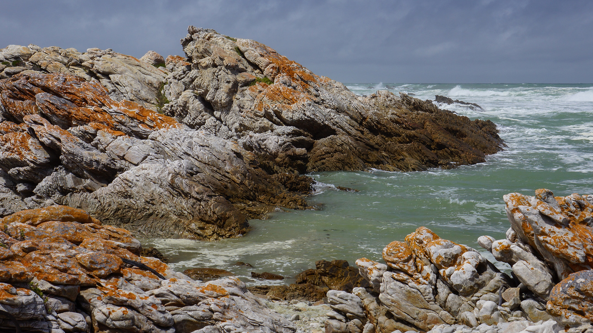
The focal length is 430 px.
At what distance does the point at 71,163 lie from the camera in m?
17.2

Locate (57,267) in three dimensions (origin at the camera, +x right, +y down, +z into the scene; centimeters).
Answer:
(-346, 146, 643)

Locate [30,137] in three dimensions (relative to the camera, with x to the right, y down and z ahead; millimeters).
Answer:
(-11093, -1246, 18233)

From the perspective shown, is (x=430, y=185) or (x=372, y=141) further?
(x=372, y=141)

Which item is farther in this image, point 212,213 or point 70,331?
point 212,213

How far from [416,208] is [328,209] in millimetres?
3579

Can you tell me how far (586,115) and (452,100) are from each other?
792 inches

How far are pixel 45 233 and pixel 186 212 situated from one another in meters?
8.17

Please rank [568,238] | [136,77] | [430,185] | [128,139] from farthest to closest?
[136,77], [430,185], [128,139], [568,238]

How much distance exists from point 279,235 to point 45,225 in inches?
324

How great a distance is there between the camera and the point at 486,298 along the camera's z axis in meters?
7.50

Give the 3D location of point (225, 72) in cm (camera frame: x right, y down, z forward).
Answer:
(-473, -637, 2900)

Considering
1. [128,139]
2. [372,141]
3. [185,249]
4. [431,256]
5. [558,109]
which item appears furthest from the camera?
[558,109]

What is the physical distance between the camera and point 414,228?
14.9 meters

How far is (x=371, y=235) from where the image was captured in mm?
14367

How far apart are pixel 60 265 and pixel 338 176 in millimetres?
18179

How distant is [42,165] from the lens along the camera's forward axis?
57.6ft

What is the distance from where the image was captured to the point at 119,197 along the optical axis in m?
16.0

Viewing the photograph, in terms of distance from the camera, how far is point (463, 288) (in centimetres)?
769

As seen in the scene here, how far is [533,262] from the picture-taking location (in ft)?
24.3

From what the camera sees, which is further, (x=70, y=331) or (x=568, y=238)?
(x=568, y=238)

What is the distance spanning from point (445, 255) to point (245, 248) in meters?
7.24

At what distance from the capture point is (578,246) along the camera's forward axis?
688cm
